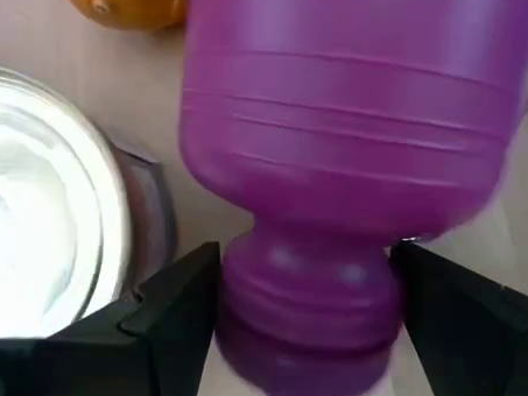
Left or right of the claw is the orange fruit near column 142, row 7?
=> Left.
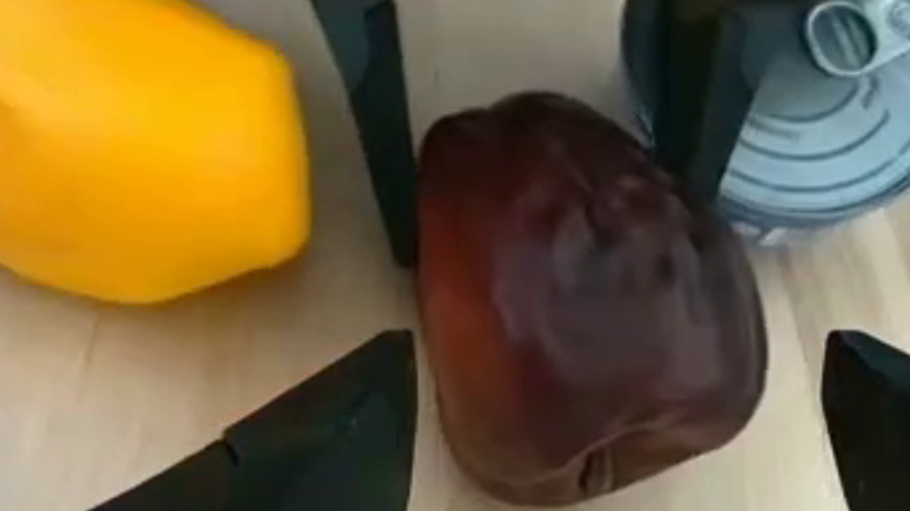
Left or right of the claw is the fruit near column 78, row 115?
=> Left.
